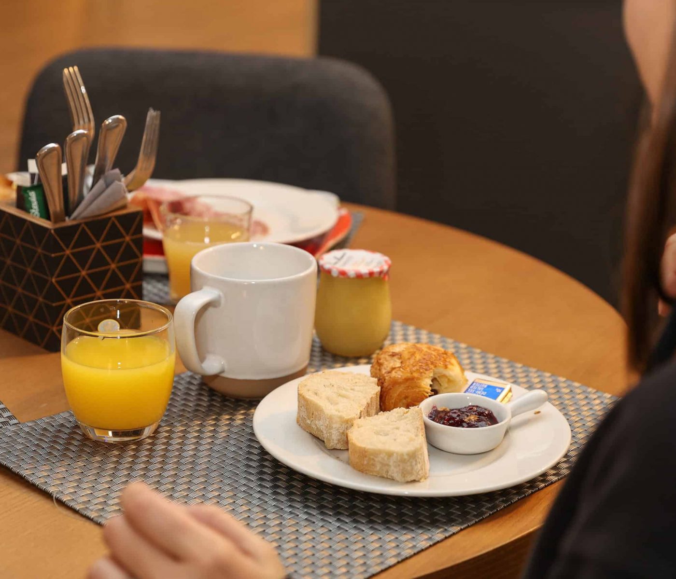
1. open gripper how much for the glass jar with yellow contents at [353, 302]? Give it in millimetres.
about 55 mm
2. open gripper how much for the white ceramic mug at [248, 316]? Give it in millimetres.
about 92 mm
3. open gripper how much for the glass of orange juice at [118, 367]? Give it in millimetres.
about 73 mm
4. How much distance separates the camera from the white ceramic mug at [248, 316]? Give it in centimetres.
about 90.1 cm
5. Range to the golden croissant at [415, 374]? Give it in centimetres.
about 88.1 cm
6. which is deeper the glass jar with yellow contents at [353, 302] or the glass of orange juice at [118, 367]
the glass jar with yellow contents
